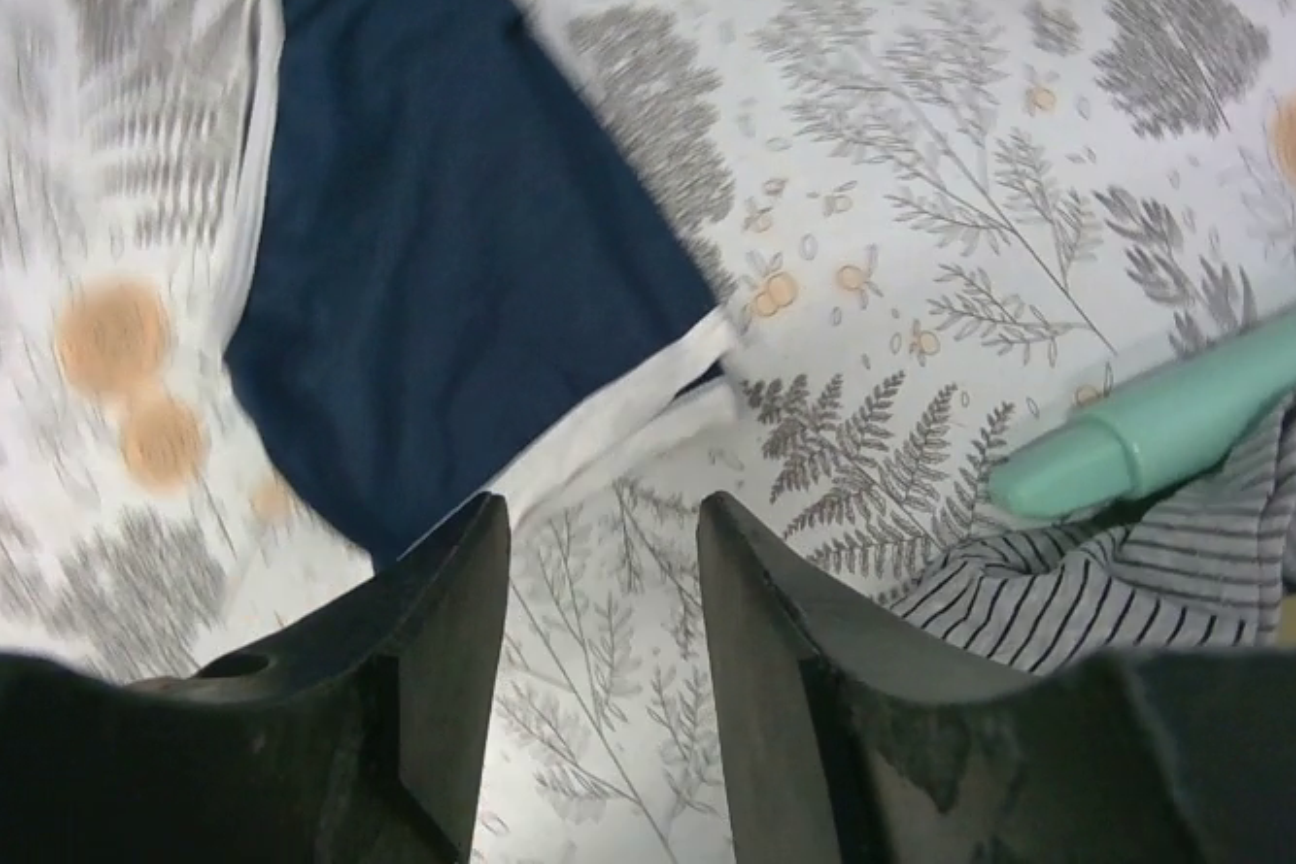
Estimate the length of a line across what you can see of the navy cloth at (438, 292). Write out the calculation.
Real size ~ 15.3 cm
Edges: (279, 81), (543, 432)
Size in the image = sqrt((543 - 279)**2 + (432 - 81)**2) = 439 px
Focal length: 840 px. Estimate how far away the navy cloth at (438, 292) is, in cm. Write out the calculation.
Distance from the camera = focal length * real size / size in the image = 840 * 15.3 / 439 = 29.3 cm
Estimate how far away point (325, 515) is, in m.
0.258
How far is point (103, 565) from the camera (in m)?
0.274
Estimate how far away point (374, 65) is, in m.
0.289
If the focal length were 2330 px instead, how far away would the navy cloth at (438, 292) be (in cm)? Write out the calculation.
Distance from the camera = focal length * real size / size in the image = 2330 * 15.3 / 439 = 81.2 cm
